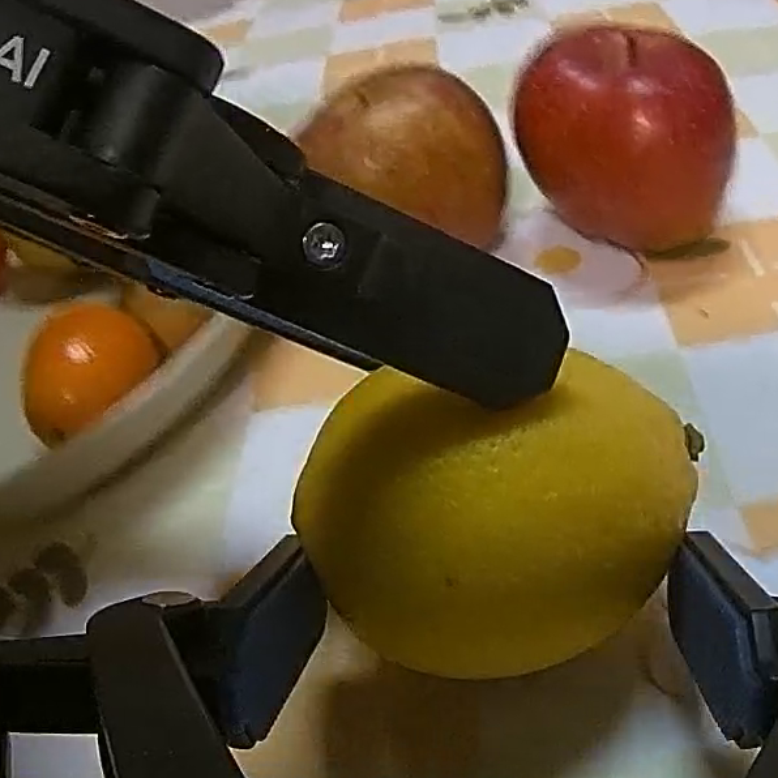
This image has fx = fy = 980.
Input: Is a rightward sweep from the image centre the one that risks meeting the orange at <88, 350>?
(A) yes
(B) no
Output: B
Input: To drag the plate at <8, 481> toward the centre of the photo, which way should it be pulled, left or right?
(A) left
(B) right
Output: B
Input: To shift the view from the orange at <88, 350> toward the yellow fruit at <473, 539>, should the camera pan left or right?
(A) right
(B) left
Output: A
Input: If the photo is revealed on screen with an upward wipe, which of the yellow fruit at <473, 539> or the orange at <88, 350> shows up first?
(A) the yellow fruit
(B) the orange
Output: A
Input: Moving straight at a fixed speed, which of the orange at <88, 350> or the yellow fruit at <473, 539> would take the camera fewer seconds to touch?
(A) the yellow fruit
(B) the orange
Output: A
